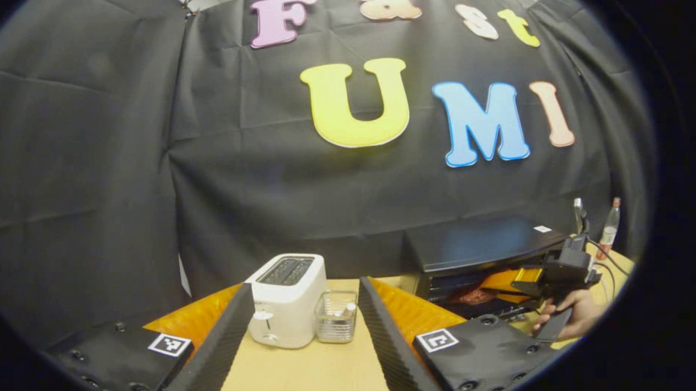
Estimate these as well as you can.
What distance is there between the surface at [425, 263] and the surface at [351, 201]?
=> 36.2 cm
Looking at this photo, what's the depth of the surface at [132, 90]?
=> 43.7 cm
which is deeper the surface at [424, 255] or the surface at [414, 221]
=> the surface at [414, 221]
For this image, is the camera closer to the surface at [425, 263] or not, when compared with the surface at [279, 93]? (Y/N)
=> Y
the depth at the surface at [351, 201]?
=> 72.3 cm
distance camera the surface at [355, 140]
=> 69.5 cm
